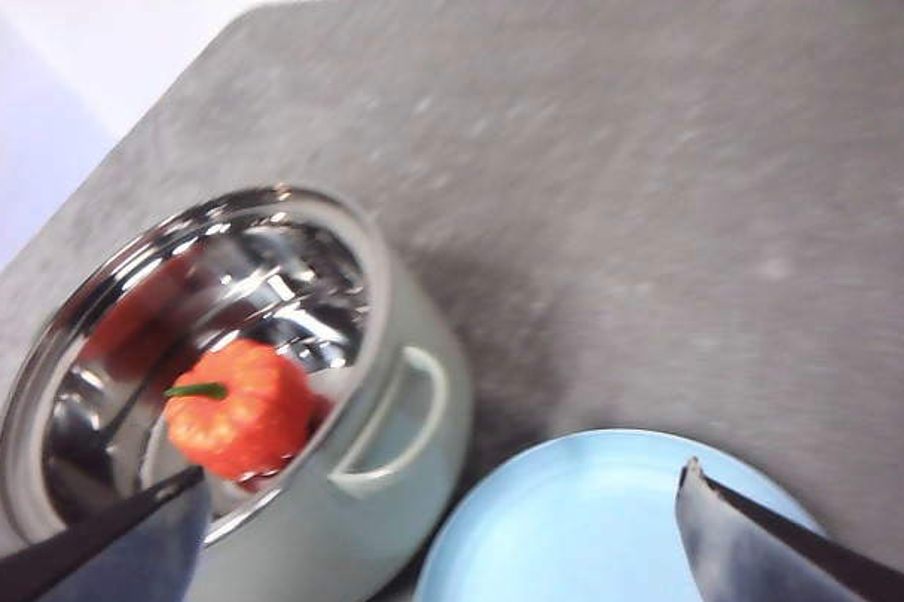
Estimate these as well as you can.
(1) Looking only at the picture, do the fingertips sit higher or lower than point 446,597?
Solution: Higher.
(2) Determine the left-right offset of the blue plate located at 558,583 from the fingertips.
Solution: Right: 14 mm.
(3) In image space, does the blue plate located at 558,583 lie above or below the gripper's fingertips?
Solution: Below.
